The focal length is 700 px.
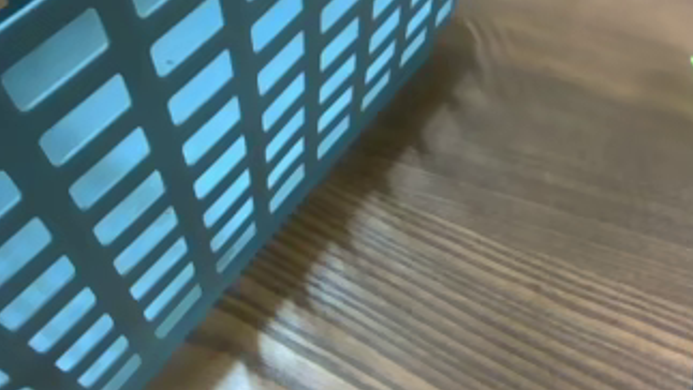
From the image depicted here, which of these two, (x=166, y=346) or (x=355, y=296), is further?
(x=355, y=296)

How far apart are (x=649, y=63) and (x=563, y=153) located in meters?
0.093

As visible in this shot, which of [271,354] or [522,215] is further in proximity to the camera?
[522,215]

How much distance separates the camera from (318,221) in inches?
14.87

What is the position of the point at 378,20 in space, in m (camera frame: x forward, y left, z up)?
(0.296, -0.014, 0.076)

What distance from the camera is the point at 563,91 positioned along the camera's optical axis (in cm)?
41.6

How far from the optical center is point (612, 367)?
327mm

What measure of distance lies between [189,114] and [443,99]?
0.236 meters

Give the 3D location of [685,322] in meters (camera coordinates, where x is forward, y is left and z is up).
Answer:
(0.335, -0.160, -0.060)

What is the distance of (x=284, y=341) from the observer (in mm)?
344

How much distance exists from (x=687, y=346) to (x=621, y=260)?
4.9 cm

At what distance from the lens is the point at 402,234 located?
37.0 centimetres

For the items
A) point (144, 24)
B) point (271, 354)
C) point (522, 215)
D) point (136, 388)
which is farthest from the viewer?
point (522, 215)

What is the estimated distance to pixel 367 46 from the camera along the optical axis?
11.86 inches

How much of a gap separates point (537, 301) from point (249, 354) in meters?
0.141

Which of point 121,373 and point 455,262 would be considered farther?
point 455,262

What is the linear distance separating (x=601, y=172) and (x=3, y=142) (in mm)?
315

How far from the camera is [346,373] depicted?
0.334 metres

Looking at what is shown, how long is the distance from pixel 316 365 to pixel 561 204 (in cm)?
15.3

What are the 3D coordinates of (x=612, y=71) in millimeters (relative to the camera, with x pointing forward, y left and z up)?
(422, -164, 76)

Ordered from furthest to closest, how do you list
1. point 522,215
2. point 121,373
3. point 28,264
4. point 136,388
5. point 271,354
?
point 522,215
point 271,354
point 136,388
point 121,373
point 28,264

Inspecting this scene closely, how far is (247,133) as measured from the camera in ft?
0.819

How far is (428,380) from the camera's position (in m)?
0.329
